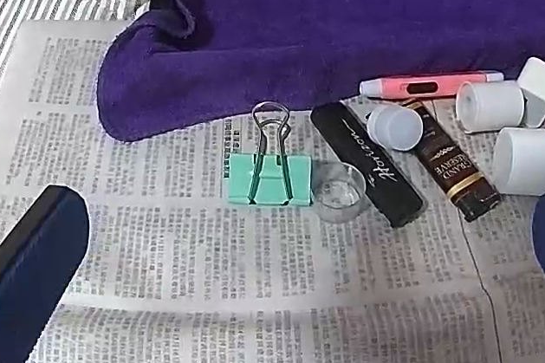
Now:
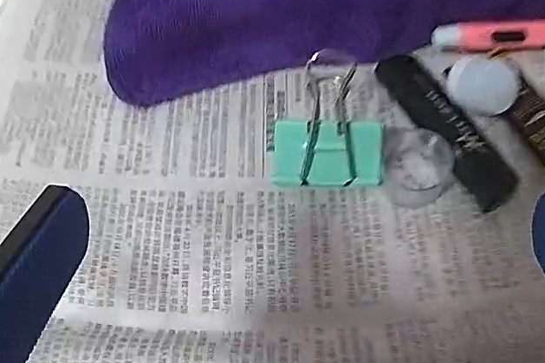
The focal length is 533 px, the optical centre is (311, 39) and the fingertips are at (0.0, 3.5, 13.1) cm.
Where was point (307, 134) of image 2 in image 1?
[253, 164]
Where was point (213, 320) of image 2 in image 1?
[180, 304]
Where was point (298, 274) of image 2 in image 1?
[245, 270]
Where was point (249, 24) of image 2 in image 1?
[213, 78]
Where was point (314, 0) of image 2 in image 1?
[266, 59]
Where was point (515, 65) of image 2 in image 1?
[426, 111]
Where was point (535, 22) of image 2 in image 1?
[445, 76]
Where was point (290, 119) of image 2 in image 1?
[242, 153]
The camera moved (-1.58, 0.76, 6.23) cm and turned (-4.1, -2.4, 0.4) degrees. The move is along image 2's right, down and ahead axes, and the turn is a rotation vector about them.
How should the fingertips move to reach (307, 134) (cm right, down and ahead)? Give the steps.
Match in image 1: (253, 164)
Lens distortion: small
Corrected for the turn = (253, 164) rotated by (4.1, 2.4, -0.4) degrees = (277, 124)
Parallax in x = 277 - 307 = -30 px
Pixels from centre = 277 - 311 = -34 px
Depth = (focal length * move right - pixels from centre * move ahead) / parallax = (533 * (-1.58) - (-34) * 6.23) / (-30) = (-842.14 - (-211.82)) / (-30) = -630.32 / (-30) = 21.0 cm
Right of the camera = (x - centre x) * depth / focal length = (307 - 311) * 21.0 / 533 = -0.2 cm
Down from the camera = (y - centre y) * depth / focal length = (134 - 39) * 21.0 / 533 = 3.7 cm
Offset = (right, down, depth) - fingertips = (-0.2, 3.7, 21.0) - (0.0, 3.5, 13.1) = (-0.2, 0.2, 7.9) cm
Is that point where the fingertips would close? no
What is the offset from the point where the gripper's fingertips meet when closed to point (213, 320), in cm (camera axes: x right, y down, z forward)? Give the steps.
Match in image 1: (180, 304)
Lens distortion: too large to triangulate
Estimated depth ~ 16.8 cm
Right of the camera ~ -3.5 cm
Down from the camera ~ 10.0 cm
Offset = (right, down, depth) - fingertips = (-3.5, 10.0, 16.8) - (0.0, 3.5, 13.1) = (-3.5, 6.5, 3.7) cm
Is that point where the fingertips would close? no
